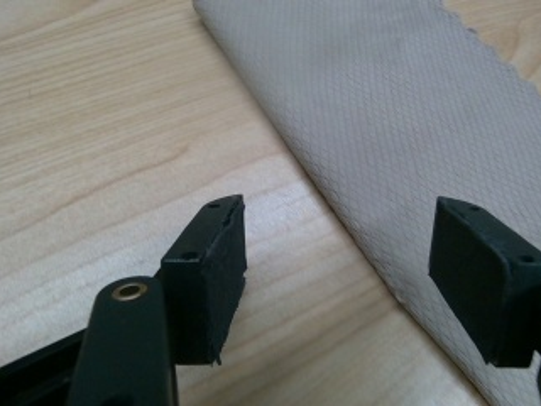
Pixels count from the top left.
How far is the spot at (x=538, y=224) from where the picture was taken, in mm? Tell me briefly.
The range from the camera to the spot at (x=538, y=224) is 127 millimetres.
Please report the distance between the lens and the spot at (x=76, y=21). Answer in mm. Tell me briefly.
The camera is separated from the spot at (x=76, y=21) by 162 millimetres.
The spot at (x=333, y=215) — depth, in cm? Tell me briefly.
From the lens, the spot at (x=333, y=215) is about 12.7 centimetres away.
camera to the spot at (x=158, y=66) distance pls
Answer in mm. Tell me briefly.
The depth of the spot at (x=158, y=66) is 153 millimetres.
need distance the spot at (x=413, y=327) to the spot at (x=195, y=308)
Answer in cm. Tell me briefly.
The 3D distance between the spot at (x=413, y=327) and the spot at (x=195, y=308) comes to 7.3 centimetres.
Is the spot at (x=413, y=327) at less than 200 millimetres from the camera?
yes
